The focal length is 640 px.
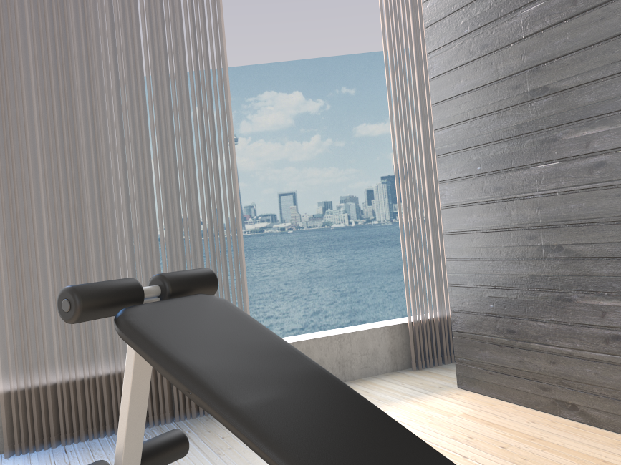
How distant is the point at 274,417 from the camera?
121 cm

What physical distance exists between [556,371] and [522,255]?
483 millimetres

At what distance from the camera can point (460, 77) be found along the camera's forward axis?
9.44 feet

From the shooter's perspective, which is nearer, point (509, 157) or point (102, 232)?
point (509, 157)

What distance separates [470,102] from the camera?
2834 millimetres

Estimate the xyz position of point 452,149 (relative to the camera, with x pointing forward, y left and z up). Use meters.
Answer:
(2.98, -0.67, 0.39)

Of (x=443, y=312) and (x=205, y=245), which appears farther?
(x=443, y=312)

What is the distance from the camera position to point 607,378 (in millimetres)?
2277

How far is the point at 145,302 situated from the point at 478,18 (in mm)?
1985

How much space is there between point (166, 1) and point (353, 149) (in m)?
29.5

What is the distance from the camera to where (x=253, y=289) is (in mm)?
32739

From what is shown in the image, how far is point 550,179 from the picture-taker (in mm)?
2447

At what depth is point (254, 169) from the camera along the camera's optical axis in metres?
32.7

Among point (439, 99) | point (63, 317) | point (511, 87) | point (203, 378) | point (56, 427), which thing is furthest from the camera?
point (439, 99)

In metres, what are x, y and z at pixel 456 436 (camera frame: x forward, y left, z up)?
(2.39, -0.55, -0.77)

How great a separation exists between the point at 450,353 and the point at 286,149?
2936cm

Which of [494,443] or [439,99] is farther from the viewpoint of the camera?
[439,99]

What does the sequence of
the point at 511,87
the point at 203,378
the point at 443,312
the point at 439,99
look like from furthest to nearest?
1. the point at 443,312
2. the point at 439,99
3. the point at 511,87
4. the point at 203,378

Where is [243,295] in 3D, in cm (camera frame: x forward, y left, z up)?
(313, 33, -31)

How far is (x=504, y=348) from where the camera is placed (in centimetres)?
276

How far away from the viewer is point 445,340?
364 cm

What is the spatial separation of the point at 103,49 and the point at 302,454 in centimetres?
234

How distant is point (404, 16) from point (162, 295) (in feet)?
8.60
